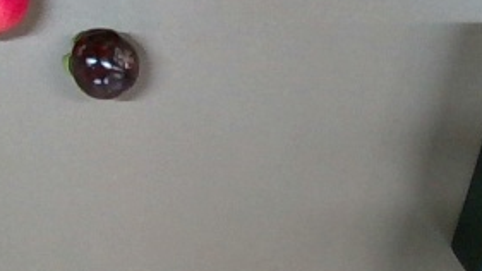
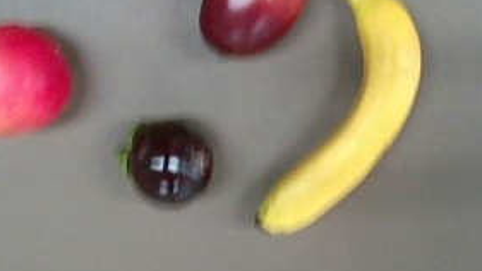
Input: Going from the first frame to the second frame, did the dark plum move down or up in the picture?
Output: down
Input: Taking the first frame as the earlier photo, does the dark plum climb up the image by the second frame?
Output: no
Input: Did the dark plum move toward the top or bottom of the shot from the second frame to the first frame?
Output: top
